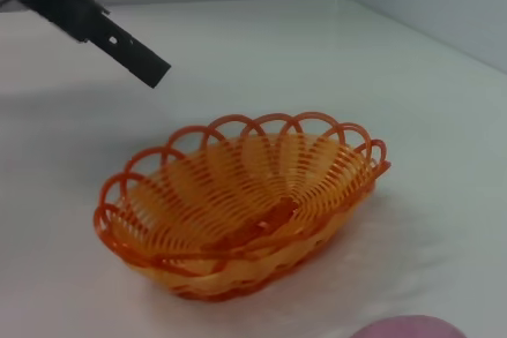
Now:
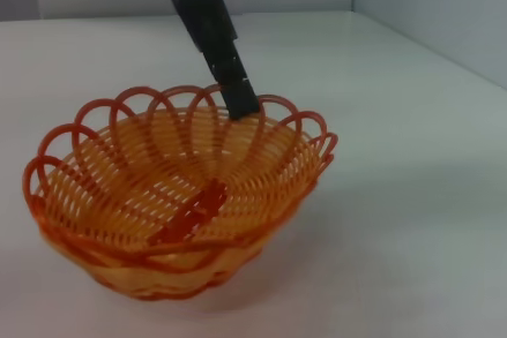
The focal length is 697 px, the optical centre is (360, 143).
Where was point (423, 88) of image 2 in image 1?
[412, 68]
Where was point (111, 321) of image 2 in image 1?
[120, 289]
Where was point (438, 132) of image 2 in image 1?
[428, 109]
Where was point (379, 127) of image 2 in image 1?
[370, 106]
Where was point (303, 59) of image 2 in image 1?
[293, 43]
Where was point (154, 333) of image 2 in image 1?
[162, 300]
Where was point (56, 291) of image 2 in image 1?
[64, 263]
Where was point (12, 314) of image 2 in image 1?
[22, 285]
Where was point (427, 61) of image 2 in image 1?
[415, 43]
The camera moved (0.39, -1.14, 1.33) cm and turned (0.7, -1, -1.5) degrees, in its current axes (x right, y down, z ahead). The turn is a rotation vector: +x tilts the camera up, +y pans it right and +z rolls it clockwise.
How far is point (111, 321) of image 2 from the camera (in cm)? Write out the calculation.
In image 1: (120, 289)
Lens distortion: small
Corrected for the turn = (120, 289) rotated by (-0.7, 1, 1.5) degrees = (129, 291)
Parallax in y = 291 − 321 = -30 px
Pixels from centre = 291 − 143 = 148 px
Depth = (focal length × move down − pixels from centre × move ahead) ÷ parallax = (697 × (-1.14) − 148 × 1.33) ÷ (-30) = (-794.58 − 196.84) ÷ (-30) = -991.42 ÷ (-30) = 33.0 cm
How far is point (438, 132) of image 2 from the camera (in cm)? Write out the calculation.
In image 1: (428, 109)
Lens distortion: small
Corrected for the turn = (428, 109) rotated by (-0.7, 1, 1.5) degrees = (441, 119)
Parallax in y = 119 − 132 = -13 px
Pixels from centre = 119 − 143 = -24 px
Depth = (focal length × move down − pixels from centre × move ahead) ÷ parallax = (697 × (-1.14) − (-24) × 1.33) ÷ (-13) = (-794.58 − (-31.92)) ÷ (-13) = -762.66 ÷ (-13) = 58.7 cm
